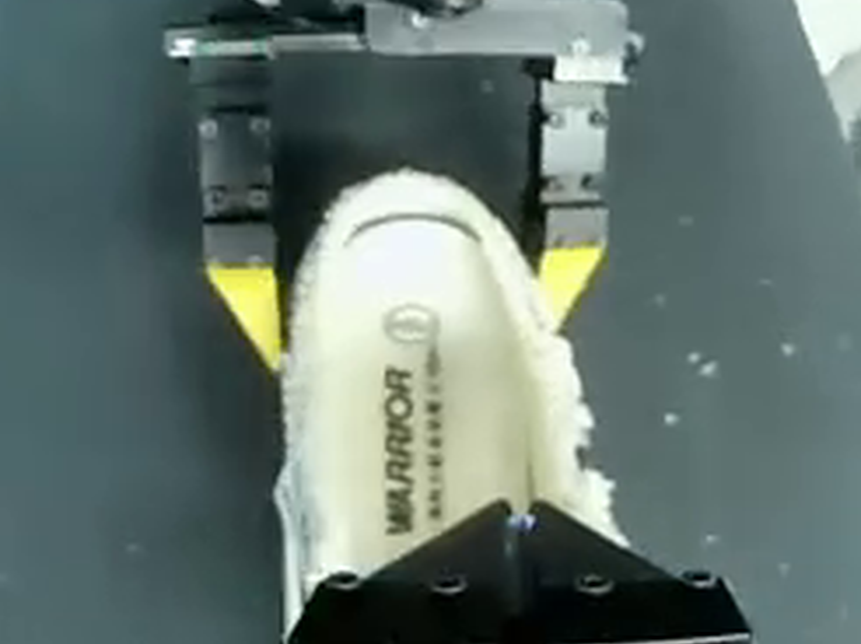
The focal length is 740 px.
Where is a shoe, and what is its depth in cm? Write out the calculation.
Pixel: (432, 386)
Endpoints: (285, 414), (566, 341)
Size in pixels = √((566 − 285)² + (414 − 341)²) = 290 px
True size ≈ 8.1 cm
Distance = focal length × true size ÷ size in pixels = 740 × 8.1 ÷ 290 = 20.7 cm
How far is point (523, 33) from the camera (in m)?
0.195
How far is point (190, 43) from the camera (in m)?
0.181
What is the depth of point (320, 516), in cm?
18.3
